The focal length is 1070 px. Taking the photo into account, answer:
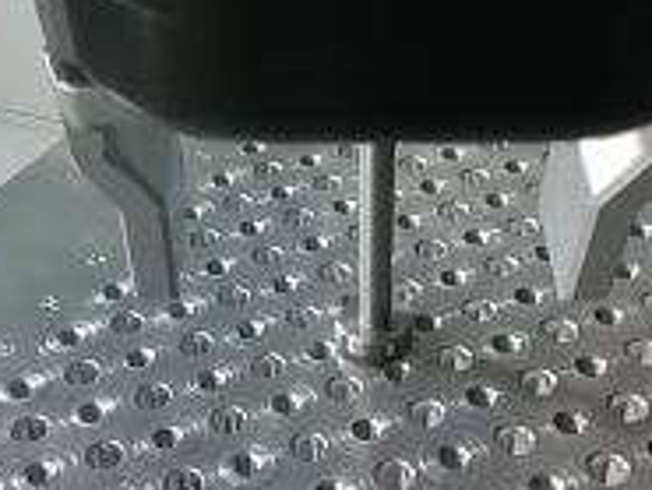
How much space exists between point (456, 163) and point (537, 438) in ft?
0.38

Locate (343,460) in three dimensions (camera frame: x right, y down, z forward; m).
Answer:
(0.004, 0.046, 0.233)

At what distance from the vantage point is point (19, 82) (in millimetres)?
1664

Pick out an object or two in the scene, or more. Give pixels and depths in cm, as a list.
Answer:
- thin post (375,223): 24.4 cm

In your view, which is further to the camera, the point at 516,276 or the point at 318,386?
the point at 516,276

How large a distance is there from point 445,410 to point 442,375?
1.2 centimetres

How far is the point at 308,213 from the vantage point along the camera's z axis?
0.31 metres

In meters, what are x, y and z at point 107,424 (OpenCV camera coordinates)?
(-0.049, 0.041, 0.242)

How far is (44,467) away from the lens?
9.15 inches

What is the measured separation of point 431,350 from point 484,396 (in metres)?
0.02

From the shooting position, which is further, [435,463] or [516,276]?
[516,276]

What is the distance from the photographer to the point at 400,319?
269 mm

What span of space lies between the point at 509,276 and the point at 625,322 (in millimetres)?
32

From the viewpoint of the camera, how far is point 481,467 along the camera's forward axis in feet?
0.76

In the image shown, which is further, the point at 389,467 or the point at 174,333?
the point at 174,333

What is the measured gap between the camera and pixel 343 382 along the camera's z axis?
0.834ft

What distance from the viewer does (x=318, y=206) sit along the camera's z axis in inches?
12.30

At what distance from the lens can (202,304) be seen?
27.8 centimetres
